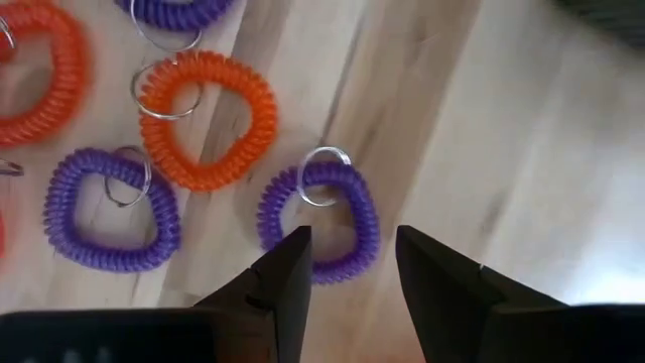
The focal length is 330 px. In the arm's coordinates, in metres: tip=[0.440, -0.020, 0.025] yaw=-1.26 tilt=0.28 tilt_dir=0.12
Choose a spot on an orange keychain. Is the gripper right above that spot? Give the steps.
Orange keychain: at (200, 67)
Spot straight below the gripper: (349, 220)
Gap right in the image ≈ -0.058 m
Gap up in the image ≈ 0.059 m
Image right, in the arm's axes = (cos(yaw), sin(yaw)) = (cos(-1.26), sin(-1.26)) = (0.306, -0.952)
Image up, in the arm's axes = (-sin(yaw), cos(yaw)) = (0.952, 0.306)
Move = gap right · image right + gap up · image up = -0.058 · (0.306, -0.952) + 0.059 · (0.952, 0.306) = (0.038, 0.073) m
Target = tip + move = (0.440, -0.020) + (0.038, 0.073) = (0.478, 0.053) m
Length of the move = √(0.038² + 0.073²) = 0.082 m
Lined up (within 0.02 m)? 0.082 ≥ 0.02, so no
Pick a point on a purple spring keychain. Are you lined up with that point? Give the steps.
Purple spring keychain: at (91, 160)
Spot straight below the gripper: (349, 220)
Gap right in the image ≈ -0.099 m
Gap up in the image ≈ 0.025 m
Image right, in the arm's axes = (cos(yaw), sin(yaw)) = (cos(-1.26), sin(-1.26)) = (0.306, -0.952)
Image up, in the arm's axes = (-sin(yaw), cos(yaw)) = (0.952, 0.306)
Move = gap right · image right + gap up · image up = -0.099 · (0.306, -0.952) + 0.025 · (0.952, 0.306) = (-0.006, 0.102) m
Target = tip + move = (0.440, -0.020) + (-0.006, 0.102) = (0.434, 0.082) m
Length of the move = √((-0.006)² + 0.102²) = 0.102 m
Lined up (within 0.02 m)? 0.102 ≥ 0.02, so no
